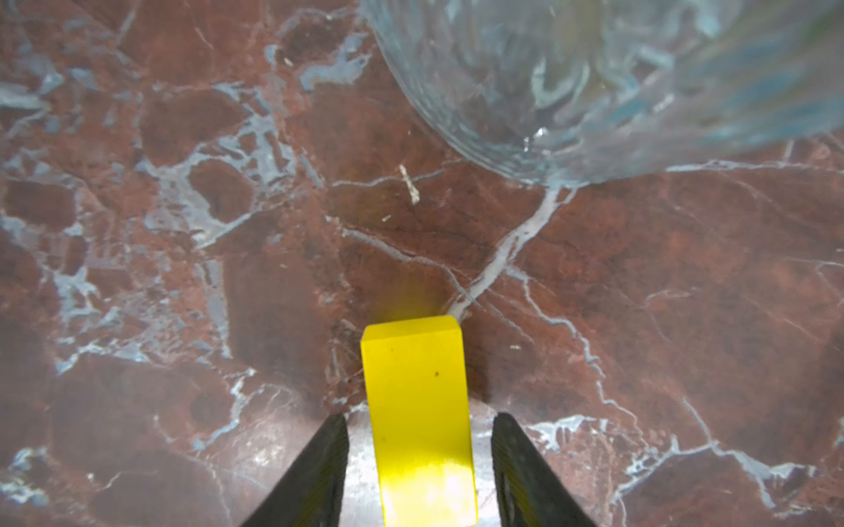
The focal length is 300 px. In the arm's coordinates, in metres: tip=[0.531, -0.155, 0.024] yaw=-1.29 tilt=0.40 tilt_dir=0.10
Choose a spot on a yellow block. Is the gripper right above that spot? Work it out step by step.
Yellow block: pixel (414, 368)
Spot straight below the gripper: (420, 429)
Error right in the image ≈ -0.002 m
Error up in the image ≈ 0.022 m
Image right, in the arm's axes = (cos(yaw), sin(yaw)) = (cos(-1.29), sin(-1.29)) = (0.277, -0.961)
Image up, in the arm's axes = (-sin(yaw), cos(yaw)) = (0.961, 0.277)
Move = error right · image right + error up · image up = -0.002 · (0.277, -0.961) + 0.022 · (0.961, 0.277) = (0.021, 0.008) m
Goal = tip + move = (0.531, -0.155) + (0.021, 0.008) = (0.552, -0.147) m
Length of the move = √(0.021² + 0.008²) = 0.022 m
Lined up (within 0.02 m)? 0.022 ≥ 0.02, so no
